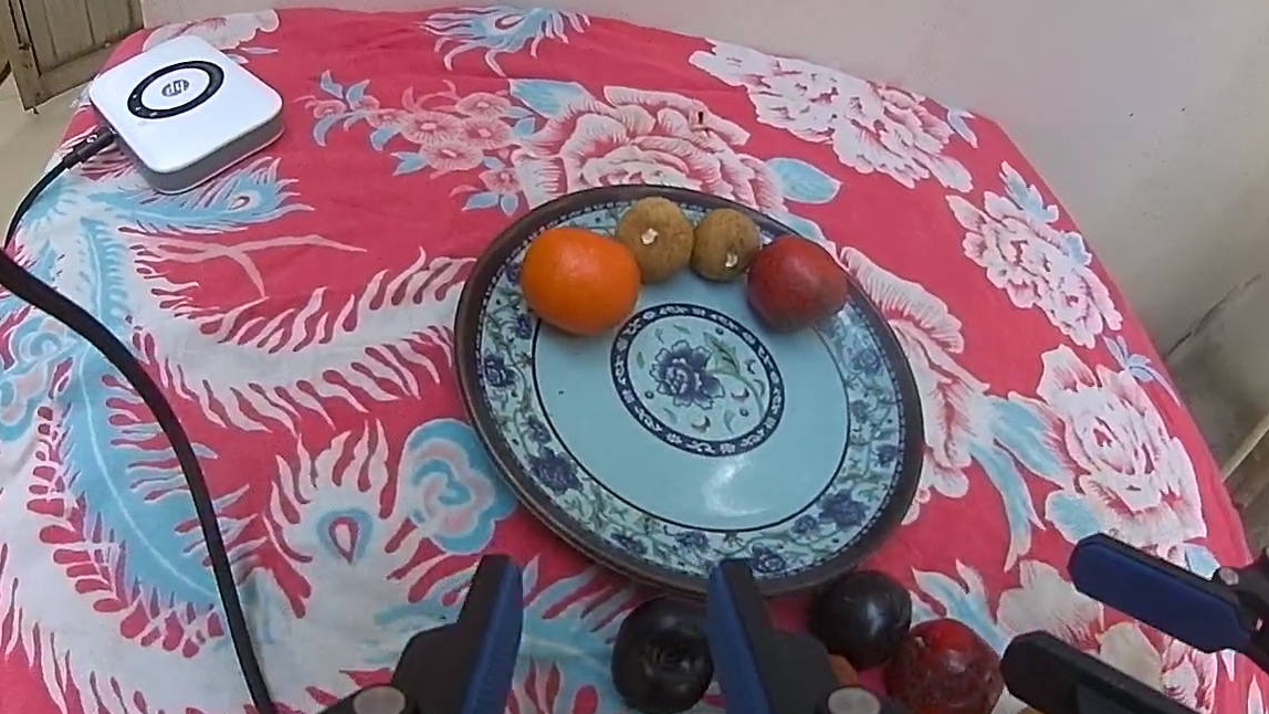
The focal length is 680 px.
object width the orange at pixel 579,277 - 3 cm
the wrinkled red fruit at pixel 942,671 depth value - 15 cm
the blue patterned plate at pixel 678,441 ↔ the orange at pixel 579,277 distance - 5 cm
